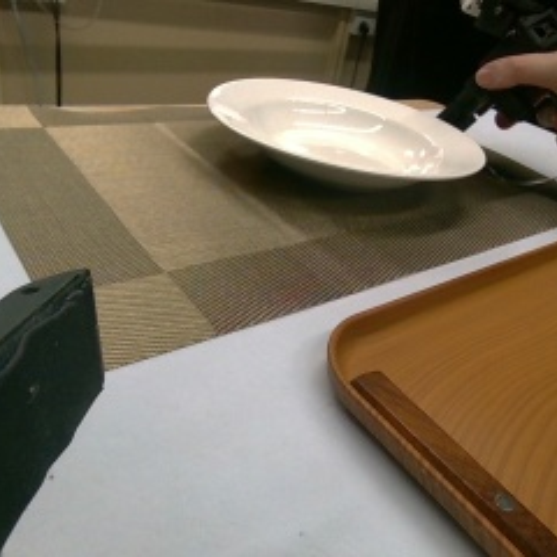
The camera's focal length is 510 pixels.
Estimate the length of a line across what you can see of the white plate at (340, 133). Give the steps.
True span: about 19.7 cm
Edges: (209, 96), (466, 173)
Span in pixels = sqrt((466 - 209)^2 + (173 - 96)^2) = 268 px
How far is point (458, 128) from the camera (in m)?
0.471
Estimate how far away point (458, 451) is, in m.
0.163
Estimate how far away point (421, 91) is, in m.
1.592
